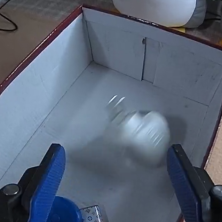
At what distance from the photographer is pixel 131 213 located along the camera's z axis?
8.38 inches

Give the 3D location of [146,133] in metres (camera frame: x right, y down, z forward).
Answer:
(0.042, 0.028, 0.259)

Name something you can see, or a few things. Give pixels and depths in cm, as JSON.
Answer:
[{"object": "blue round case", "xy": [60, 220], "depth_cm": 20.0}]

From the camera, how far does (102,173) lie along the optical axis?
0.781 feet

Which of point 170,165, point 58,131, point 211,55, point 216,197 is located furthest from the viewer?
point 58,131

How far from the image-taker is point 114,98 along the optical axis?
28.8 centimetres

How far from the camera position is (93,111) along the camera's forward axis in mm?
280

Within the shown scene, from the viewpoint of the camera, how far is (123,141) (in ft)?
0.843

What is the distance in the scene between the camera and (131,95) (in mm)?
288

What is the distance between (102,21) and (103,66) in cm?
8.4

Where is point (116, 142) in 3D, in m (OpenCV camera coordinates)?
(0.006, 0.038, 0.257)

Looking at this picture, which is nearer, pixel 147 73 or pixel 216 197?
pixel 216 197

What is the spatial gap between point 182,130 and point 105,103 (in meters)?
0.106

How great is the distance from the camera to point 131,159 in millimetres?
244

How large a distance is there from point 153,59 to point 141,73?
35 mm

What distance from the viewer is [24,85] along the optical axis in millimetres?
213

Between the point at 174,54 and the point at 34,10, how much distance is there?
35.5 cm

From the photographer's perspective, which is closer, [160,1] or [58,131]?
[58,131]
